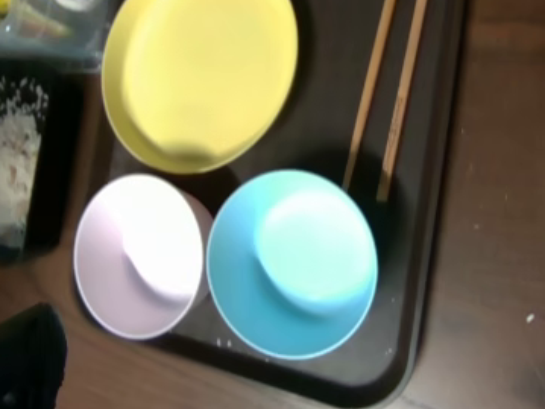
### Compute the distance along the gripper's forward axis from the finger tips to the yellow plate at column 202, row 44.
about 34.4 centimeters

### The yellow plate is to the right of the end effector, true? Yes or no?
no

